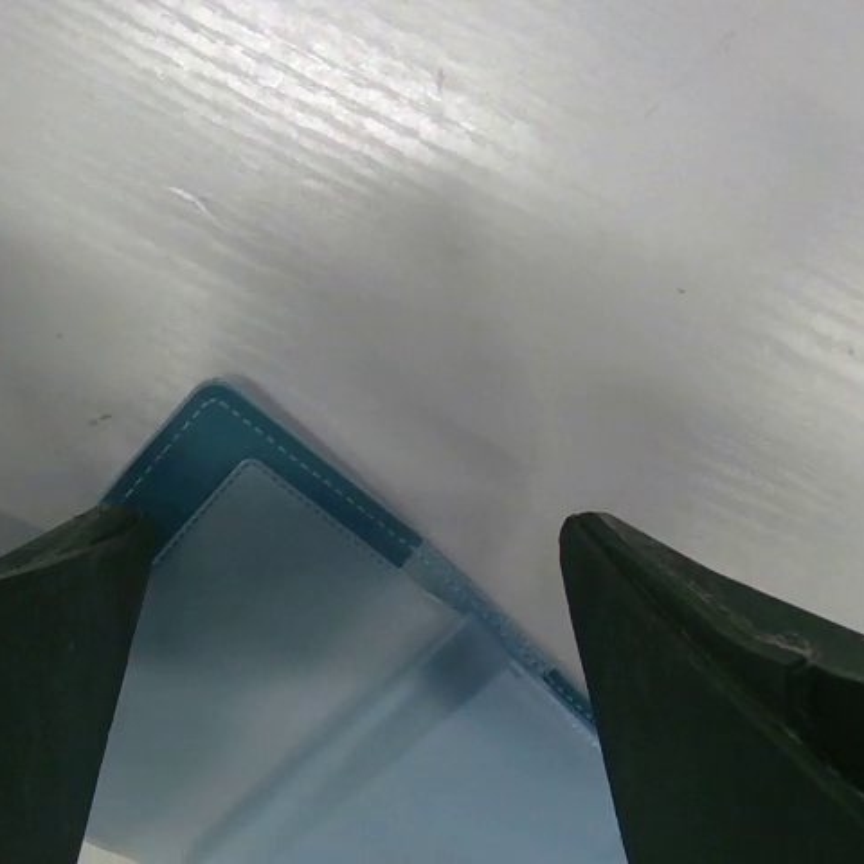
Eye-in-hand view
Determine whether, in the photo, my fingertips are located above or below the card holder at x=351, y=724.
above
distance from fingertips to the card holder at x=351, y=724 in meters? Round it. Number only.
0.06
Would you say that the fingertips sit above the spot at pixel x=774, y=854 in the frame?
yes
